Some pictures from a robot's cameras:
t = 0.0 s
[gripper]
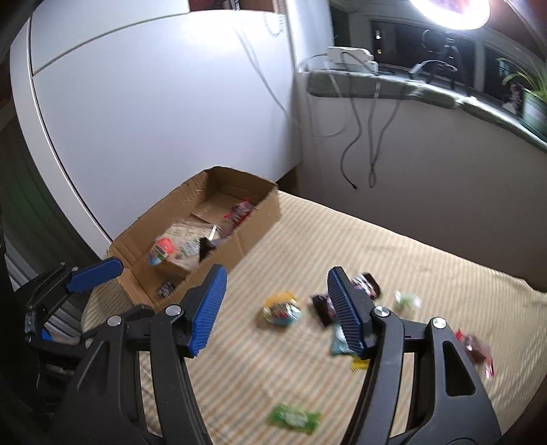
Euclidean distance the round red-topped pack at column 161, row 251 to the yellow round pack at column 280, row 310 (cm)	17.1
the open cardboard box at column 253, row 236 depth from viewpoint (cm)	29.0
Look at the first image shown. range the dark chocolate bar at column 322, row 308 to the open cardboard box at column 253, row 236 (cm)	13.6
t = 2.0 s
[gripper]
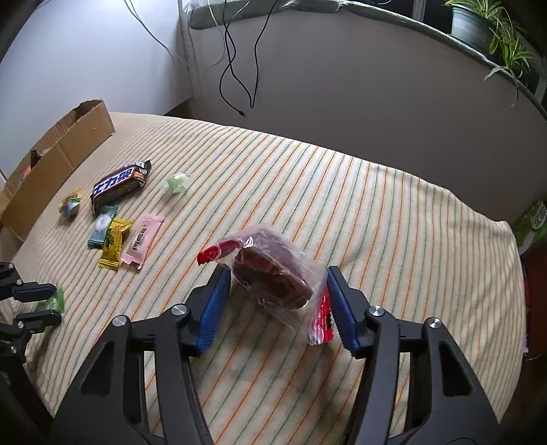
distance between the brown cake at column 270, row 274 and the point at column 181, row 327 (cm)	4.7
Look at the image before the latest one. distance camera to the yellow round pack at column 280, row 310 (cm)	21.3
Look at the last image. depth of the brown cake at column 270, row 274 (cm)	9.5
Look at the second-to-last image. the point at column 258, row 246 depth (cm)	30.6
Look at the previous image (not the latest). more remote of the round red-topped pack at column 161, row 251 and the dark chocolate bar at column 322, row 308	round red-topped pack
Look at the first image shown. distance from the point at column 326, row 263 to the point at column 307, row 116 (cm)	49.2
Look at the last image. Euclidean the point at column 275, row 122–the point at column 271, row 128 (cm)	2.5
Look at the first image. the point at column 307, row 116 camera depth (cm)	59.3
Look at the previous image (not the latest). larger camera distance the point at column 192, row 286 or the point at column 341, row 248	point at column 341, row 248
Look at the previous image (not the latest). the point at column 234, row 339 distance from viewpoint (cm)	20.6
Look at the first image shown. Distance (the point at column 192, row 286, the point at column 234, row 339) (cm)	7.7
